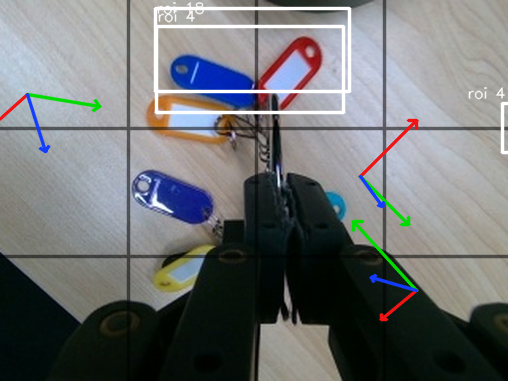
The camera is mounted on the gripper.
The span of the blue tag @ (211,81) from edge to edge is eighteen millimetres.
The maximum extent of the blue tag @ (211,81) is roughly forty-five millimetres.
